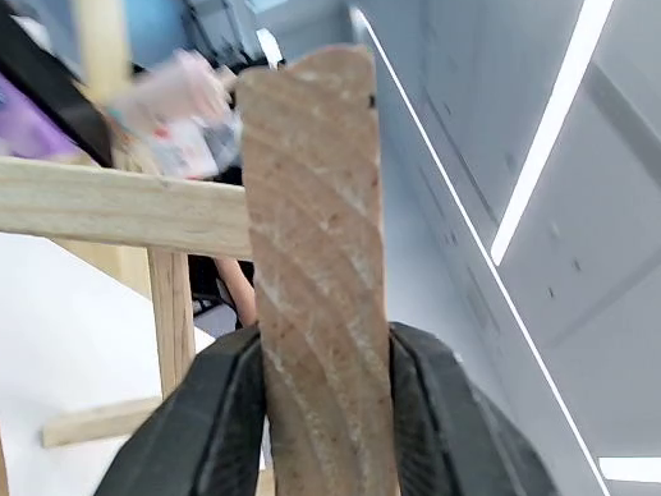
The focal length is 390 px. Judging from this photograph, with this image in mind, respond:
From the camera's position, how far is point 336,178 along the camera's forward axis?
82 mm

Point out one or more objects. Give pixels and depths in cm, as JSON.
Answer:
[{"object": "crossbar", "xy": [62, 196], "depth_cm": 10.8}, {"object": "slotted seat board", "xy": [313, 217], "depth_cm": 8.2}]

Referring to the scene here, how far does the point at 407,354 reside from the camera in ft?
0.23

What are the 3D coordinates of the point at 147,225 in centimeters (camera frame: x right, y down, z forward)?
(-5.2, -0.6, 11.1)

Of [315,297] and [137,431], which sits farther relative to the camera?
[315,297]

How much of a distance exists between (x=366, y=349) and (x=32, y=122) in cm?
42.2

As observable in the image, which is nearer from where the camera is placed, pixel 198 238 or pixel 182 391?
pixel 182 391

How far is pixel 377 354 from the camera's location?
0.253ft

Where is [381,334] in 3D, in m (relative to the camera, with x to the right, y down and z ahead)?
(0.010, 0.018, 0.078)

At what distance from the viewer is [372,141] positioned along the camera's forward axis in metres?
0.08

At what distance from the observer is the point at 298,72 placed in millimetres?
84

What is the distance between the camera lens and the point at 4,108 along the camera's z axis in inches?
13.89

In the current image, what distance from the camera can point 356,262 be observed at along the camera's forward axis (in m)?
0.08

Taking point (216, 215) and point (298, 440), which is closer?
point (298, 440)

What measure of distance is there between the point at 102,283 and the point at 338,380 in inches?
17.60

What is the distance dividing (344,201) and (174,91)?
1.706ft

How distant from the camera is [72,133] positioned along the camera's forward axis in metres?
0.41

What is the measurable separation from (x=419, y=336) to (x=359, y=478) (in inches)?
1.31
